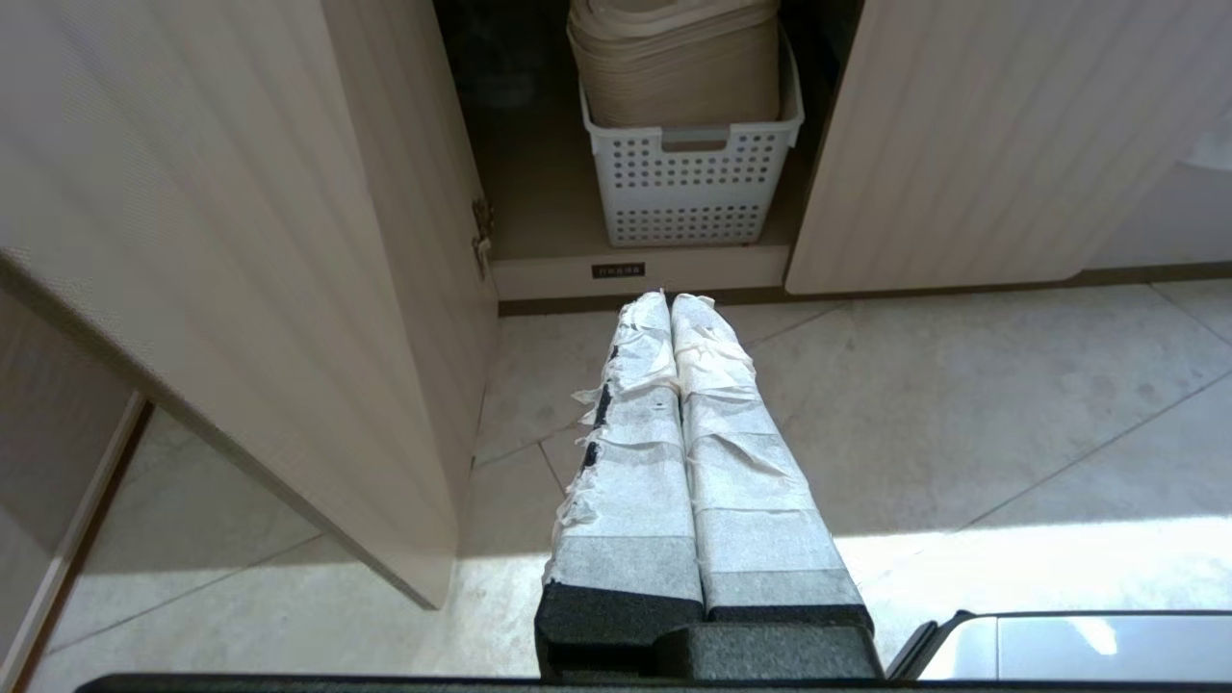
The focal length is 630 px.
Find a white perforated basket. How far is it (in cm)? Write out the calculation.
Pixel: (686, 176)
Opposite edges: (597, 174), (798, 131)
Span in the image = sqrt((798 - 597)^2 + (174 - 131)^2) = 206 px
Actual span: about 24.6 cm
Distance from the camera = focal length * actual span / span in the image = 630 * 24.6 / 206 = 75.2 cm
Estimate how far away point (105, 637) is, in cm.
68.4
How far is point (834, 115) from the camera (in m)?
0.638
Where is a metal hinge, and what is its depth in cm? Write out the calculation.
Pixel: (481, 208)
Opposite edges: (482, 278), (484, 198)
Span in the image = sqrt((484 - 482)^2 + (278 - 198)^2) = 80 px
Actual span: about 10.4 cm
Distance from the camera = focal length * actual span / span in the image = 630 * 10.4 / 80 = 81.9 cm
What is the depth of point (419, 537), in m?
0.605
